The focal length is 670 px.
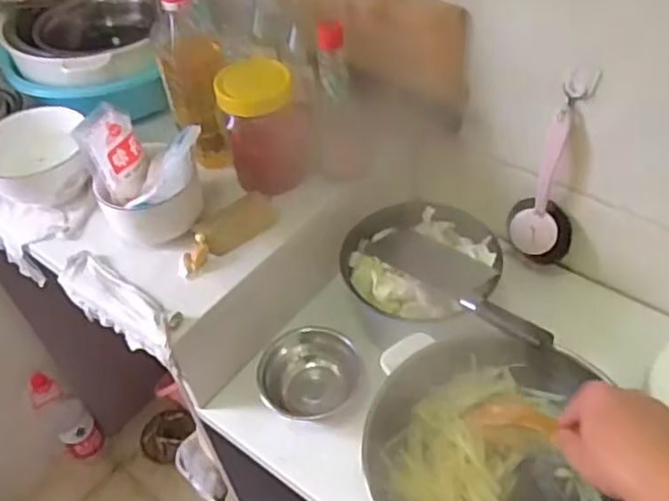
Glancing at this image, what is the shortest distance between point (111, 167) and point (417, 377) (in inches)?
17.32

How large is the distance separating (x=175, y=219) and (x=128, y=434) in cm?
101.5

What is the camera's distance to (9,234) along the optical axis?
96.0 cm

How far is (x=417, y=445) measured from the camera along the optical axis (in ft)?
2.460

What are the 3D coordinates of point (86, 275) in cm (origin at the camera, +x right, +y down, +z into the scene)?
(-30.8, 3.0, 84.3)

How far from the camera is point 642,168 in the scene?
792 millimetres

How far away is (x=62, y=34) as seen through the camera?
3.379 ft

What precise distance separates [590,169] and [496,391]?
12.24 inches

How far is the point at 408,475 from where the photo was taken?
0.726 meters

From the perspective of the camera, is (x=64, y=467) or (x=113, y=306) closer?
(x=113, y=306)

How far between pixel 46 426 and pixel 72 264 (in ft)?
2.975

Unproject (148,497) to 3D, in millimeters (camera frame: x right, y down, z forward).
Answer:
(-439, 584, 1602)

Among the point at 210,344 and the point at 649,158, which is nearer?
the point at 649,158

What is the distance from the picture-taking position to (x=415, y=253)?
2.969 feet

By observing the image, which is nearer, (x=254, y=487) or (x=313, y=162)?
(x=313, y=162)

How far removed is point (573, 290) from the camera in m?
1.023

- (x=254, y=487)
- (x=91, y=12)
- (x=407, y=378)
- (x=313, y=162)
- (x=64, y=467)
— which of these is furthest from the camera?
(x=64, y=467)

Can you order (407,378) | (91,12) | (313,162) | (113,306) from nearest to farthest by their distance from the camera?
(407,378) → (113,306) → (313,162) → (91,12)

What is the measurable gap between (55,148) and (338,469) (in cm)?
57.8

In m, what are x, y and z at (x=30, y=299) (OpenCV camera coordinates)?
(-0.654, 0.105, 1.462)

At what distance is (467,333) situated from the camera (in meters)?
0.787

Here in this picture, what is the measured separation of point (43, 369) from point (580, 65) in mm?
1312

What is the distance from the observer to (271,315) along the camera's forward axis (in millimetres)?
930
